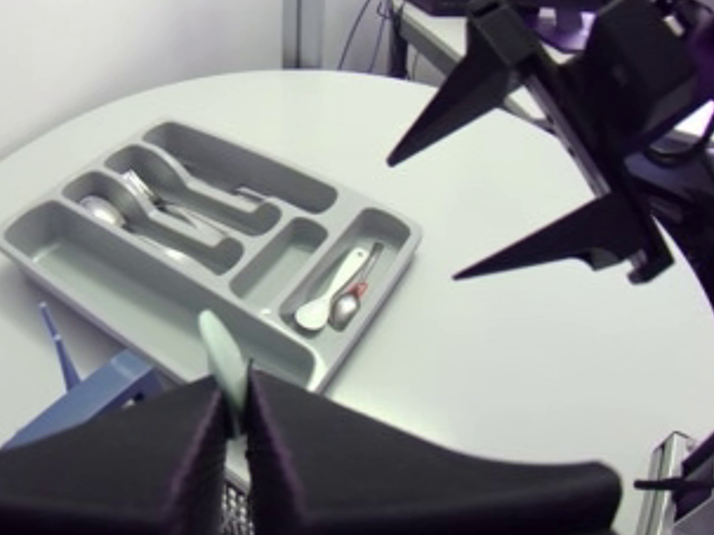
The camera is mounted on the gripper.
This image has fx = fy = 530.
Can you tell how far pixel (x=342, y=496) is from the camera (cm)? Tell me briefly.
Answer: Maybe 4.6 cm.
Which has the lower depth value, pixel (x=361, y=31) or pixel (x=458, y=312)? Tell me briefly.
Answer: Going with pixel (x=458, y=312).
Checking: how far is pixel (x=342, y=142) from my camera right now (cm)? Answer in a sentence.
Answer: Its depth is about 72.8 cm.
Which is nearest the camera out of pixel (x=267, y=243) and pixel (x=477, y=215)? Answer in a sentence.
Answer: Pixel (x=267, y=243) is the nearer one.
